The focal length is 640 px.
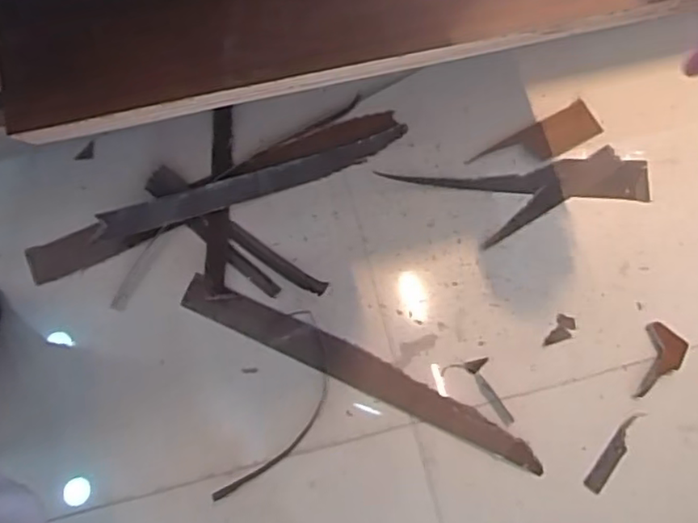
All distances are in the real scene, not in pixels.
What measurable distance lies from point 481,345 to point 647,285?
0.654 feet

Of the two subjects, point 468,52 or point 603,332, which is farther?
point 603,332

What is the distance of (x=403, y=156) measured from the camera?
739mm

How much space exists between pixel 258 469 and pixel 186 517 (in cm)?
8.1

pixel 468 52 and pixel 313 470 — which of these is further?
pixel 313 470

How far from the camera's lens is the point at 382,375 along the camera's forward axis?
66.9 cm

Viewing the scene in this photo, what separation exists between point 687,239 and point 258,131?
0.502 metres

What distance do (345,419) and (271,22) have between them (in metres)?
0.405

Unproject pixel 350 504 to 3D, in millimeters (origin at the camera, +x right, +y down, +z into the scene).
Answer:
(1, 243, 638)

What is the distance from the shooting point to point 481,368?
671 mm

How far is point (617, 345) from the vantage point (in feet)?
2.257

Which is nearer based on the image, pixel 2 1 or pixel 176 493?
pixel 2 1

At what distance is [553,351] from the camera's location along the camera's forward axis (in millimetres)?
683

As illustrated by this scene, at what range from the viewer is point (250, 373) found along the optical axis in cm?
66.9

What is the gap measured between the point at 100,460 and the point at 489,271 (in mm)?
451

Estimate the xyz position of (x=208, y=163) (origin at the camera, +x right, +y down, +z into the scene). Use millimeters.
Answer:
(-161, -112, 732)

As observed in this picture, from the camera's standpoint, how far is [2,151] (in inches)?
29.23

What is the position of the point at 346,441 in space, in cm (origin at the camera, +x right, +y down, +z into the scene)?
(-0.2, 18.5, 65.6)

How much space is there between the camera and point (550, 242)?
2.356 feet

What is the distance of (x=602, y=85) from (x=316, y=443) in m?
0.536

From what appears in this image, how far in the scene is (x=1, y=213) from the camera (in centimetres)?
71.4

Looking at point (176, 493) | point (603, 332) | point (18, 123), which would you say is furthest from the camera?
point (603, 332)

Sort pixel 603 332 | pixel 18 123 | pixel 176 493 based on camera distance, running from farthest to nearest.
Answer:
pixel 603 332
pixel 176 493
pixel 18 123
